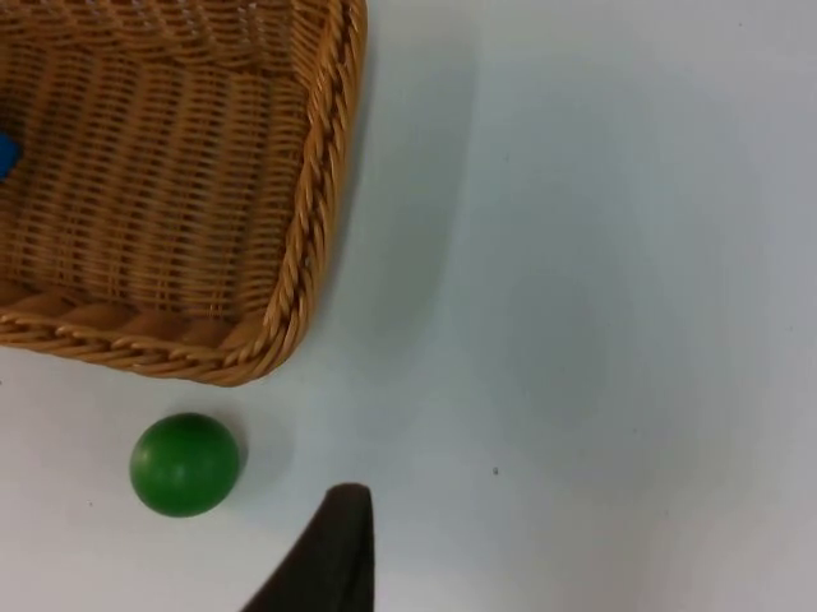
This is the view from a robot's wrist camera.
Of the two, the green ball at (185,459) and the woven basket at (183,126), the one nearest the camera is the green ball.
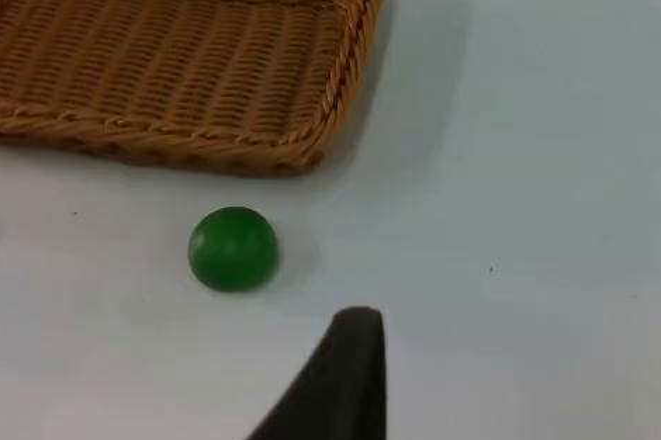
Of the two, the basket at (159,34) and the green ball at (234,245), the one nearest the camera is the green ball.
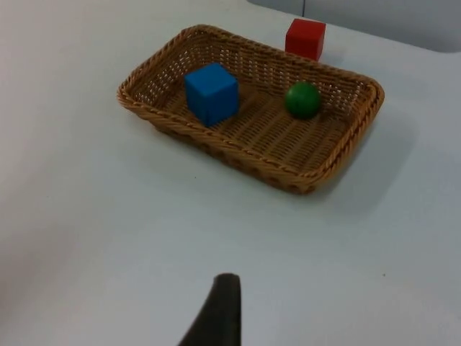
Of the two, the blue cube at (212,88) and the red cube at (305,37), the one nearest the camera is the blue cube.
